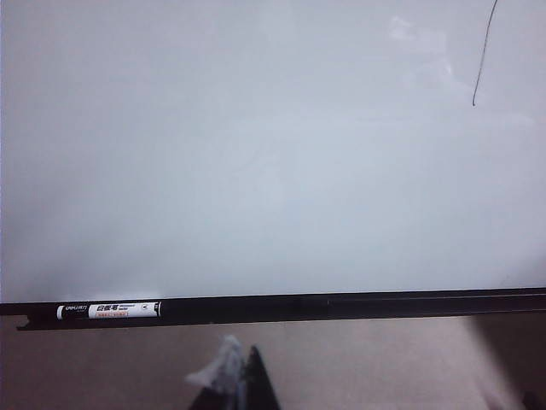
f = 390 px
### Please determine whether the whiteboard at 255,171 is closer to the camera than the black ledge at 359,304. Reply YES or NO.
YES.

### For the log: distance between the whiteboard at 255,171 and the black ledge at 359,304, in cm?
It's about 20.6 centimeters.

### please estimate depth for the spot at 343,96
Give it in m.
0.356 meters.

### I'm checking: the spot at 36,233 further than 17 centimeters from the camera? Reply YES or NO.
YES.

